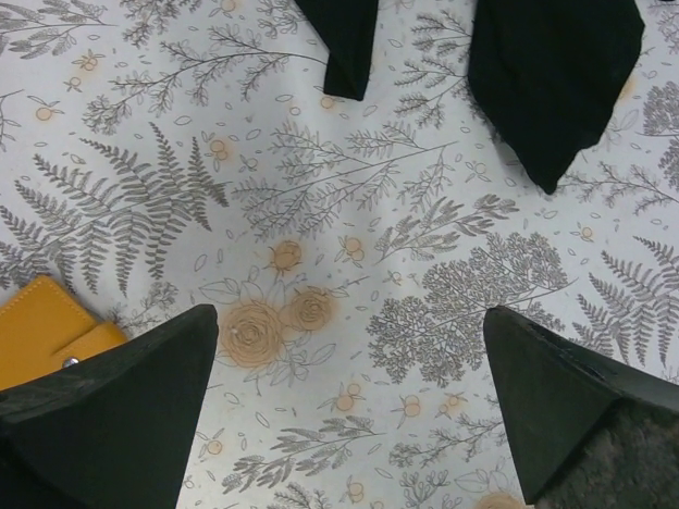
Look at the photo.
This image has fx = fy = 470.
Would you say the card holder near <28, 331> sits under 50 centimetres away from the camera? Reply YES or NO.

YES

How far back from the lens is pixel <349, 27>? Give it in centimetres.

30.4 centimetres

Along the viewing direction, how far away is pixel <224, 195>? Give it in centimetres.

30.8 centimetres

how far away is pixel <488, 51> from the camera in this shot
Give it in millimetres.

318 millimetres

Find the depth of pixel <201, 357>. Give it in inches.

5.3 inches

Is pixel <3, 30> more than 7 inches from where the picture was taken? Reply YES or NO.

YES

